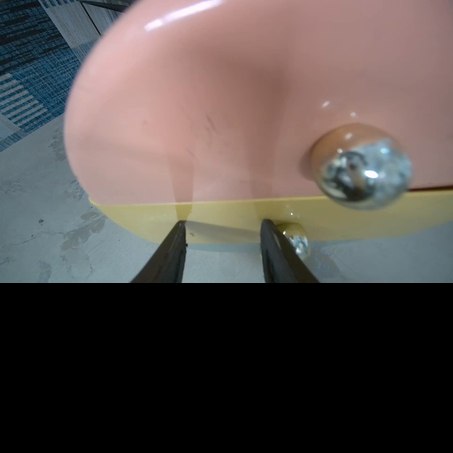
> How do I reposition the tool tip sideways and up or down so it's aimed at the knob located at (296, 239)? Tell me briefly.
4.2cm to the right and 0.1cm down, then it's aligned.
